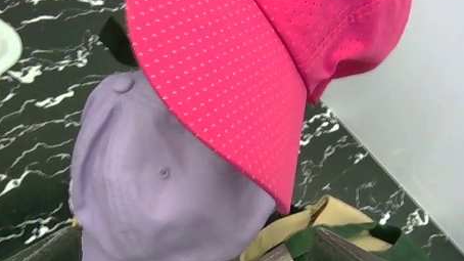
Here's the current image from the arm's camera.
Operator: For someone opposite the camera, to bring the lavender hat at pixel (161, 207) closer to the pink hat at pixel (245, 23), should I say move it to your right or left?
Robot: left
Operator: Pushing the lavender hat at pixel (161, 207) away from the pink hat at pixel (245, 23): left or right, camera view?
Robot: left
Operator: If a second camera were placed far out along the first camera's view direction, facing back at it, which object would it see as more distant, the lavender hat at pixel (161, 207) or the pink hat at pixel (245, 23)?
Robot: the pink hat
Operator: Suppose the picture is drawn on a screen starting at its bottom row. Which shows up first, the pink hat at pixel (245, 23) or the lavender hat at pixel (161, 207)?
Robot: the lavender hat
